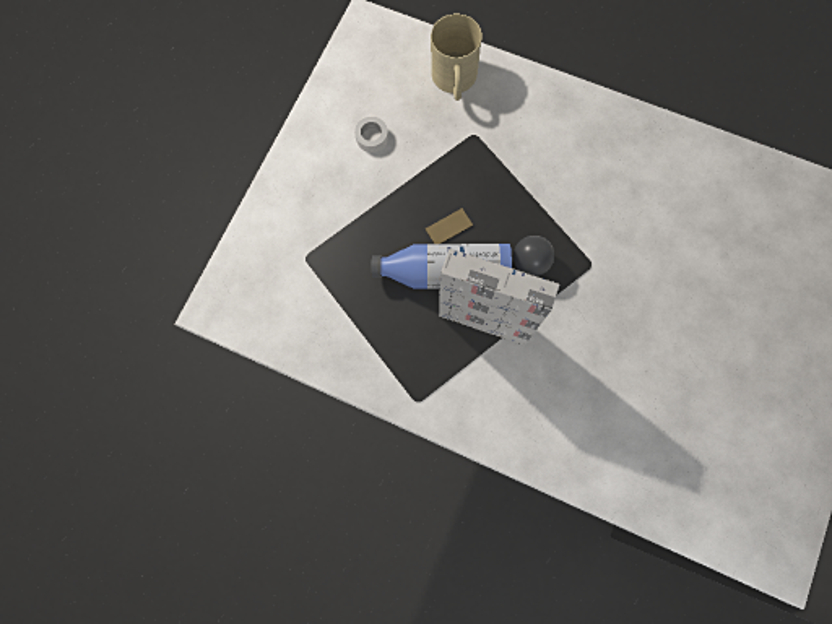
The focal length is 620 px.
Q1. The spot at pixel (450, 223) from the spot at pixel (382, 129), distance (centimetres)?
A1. around 17.9 centimetres

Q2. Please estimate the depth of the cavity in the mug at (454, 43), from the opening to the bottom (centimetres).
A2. around 8.4 centimetres

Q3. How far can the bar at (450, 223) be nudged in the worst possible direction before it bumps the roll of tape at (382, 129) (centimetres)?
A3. around 14.7 centimetres

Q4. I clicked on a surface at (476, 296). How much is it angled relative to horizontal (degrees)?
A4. around 90°

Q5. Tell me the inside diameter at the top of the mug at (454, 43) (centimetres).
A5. around 7.1 centimetres

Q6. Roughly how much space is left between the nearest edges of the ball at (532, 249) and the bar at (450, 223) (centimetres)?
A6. around 7.4 centimetres

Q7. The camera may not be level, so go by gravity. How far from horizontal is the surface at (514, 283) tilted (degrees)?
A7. around 0°

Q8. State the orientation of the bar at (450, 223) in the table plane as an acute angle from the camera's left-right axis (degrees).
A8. around 30°

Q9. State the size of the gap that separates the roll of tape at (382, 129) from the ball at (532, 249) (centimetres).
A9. around 25.5 centimetres

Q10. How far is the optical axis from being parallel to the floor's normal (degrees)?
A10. around 14°

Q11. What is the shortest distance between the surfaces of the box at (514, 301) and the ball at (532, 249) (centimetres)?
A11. around 6.0 centimetres

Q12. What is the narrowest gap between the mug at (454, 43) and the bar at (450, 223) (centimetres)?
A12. around 16.2 centimetres

